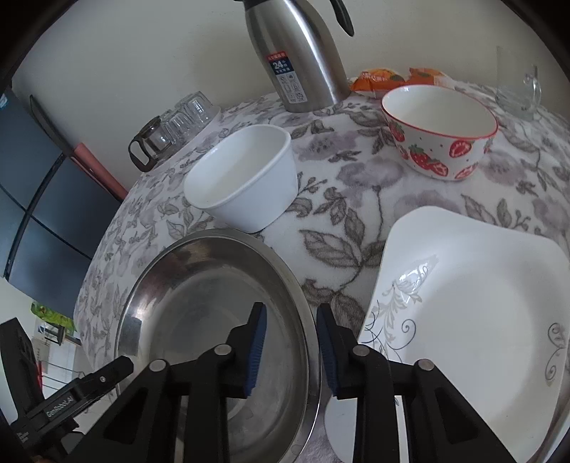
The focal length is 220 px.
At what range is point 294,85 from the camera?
0.266m

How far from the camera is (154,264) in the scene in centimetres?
20.3

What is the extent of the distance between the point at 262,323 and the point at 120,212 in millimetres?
595

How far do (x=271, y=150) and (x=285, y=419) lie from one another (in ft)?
0.789

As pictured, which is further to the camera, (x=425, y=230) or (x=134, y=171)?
(x=134, y=171)

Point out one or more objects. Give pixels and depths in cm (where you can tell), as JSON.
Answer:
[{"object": "strawberry bowl", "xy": [438, 131]}, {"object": "orange packet", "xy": [377, 78], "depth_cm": 22.9}, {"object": "clear glass mug", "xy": [516, 89]}, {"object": "plain white bowl", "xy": [242, 177]}, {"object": "steel thermos jug", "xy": [295, 53]}]

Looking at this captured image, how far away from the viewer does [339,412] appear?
9.0 centimetres

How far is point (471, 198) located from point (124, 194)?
66.80 inches

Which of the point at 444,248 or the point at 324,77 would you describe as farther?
the point at 324,77

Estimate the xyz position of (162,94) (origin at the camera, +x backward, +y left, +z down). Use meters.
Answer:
(-0.488, 0.411, -0.509)

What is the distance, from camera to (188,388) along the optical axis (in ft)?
0.209

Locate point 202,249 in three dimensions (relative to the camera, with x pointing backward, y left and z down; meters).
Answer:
(-0.196, 0.081, -0.001)

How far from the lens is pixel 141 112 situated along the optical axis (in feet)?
1.840

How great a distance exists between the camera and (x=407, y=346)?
111 mm

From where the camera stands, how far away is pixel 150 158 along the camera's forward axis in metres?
0.454

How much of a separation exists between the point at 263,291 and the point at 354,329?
0.078 m

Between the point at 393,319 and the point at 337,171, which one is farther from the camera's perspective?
the point at 337,171

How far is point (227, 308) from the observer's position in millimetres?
182
